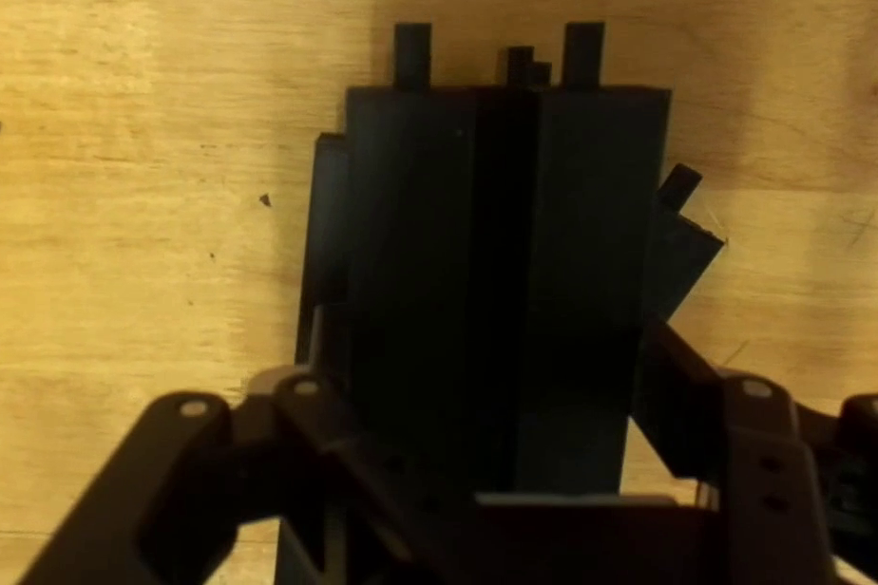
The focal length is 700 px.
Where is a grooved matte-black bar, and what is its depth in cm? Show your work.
Pixel: (601, 141)
Endpoints: (529, 285), (643, 293)
Apparent size = sqrt((643 - 529)**2 + (293 - 285)**2) = 114 px
Real size ~ 2.5 cm
Distance = focal length * real size / apparent size = 700 * 2.5 / 114 = 15.4 cm
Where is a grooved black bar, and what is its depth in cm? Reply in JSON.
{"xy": [580, 61], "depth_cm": 14.6}
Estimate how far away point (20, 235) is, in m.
0.245
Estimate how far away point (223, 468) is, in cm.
11.0
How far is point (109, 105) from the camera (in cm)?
23.0
